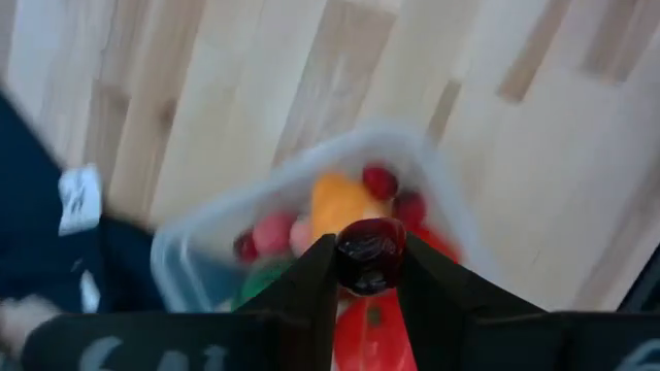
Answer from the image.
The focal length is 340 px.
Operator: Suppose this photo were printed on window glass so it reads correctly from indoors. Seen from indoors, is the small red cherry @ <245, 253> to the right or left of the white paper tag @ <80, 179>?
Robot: right
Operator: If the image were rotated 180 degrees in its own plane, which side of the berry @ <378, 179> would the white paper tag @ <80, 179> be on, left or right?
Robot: right
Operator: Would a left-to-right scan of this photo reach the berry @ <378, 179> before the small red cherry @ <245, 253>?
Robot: no
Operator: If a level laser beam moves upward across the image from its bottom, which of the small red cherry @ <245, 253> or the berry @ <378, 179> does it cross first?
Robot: the small red cherry
